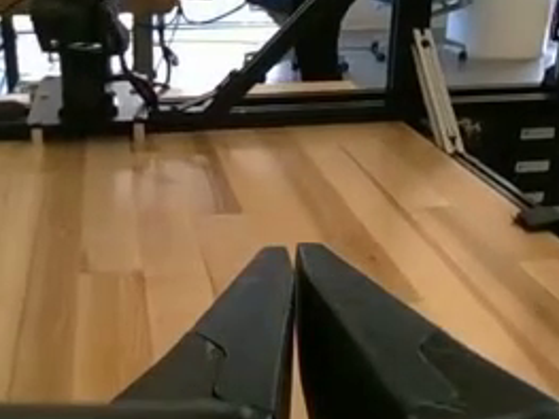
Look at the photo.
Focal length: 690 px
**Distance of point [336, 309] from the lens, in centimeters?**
About 8.2cm from the camera.

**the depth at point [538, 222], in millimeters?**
Depth: 567mm.

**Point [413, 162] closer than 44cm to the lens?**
no

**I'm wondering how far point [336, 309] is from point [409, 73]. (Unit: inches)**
It's about 29.4in.

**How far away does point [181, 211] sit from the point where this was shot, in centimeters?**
Its depth is about 57.6cm.

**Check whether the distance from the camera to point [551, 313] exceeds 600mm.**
no

